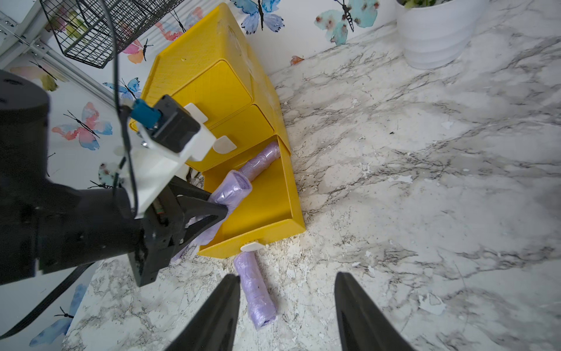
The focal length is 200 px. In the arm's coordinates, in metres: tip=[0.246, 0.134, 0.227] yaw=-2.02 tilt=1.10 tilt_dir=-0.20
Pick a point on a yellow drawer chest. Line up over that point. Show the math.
Yellow drawer chest: at (194, 61)
Going straight down, the gripper lands at: (355, 303)
Error right in the picture: about -0.152 m
Error up in the picture: about 0.292 m
Picture right, in the arm's axes = (cos(yaw), sin(yaw)) = (cos(-2.02), sin(-2.02)) = (-0.434, -0.901)
Picture up, in the arm's axes = (-sin(yaw), cos(yaw)) = (0.901, -0.434)
Move = error right * picture right + error up * picture up = -0.152 * (-0.434, -0.901) + 0.292 * (0.901, -0.434) = (0.329, 0.010) m
Target = tip + move = (0.246, 0.134) + (0.329, 0.010) = (0.575, 0.144) m
Distance to move = sqrt(0.329^2 + 0.010^2) = 0.329 m
Lined up already (within 0.02 m)? 0.329 >= 0.02, so no
